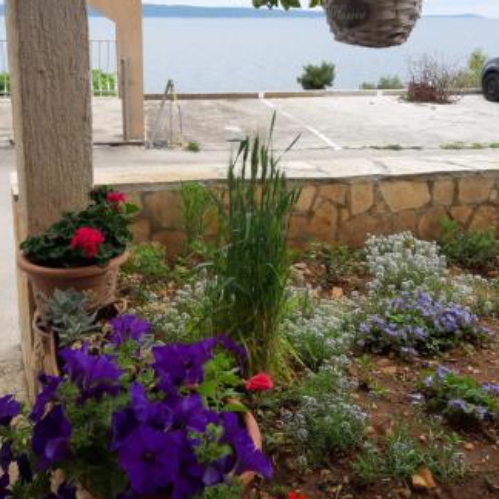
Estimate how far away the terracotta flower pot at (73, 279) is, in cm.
201.4
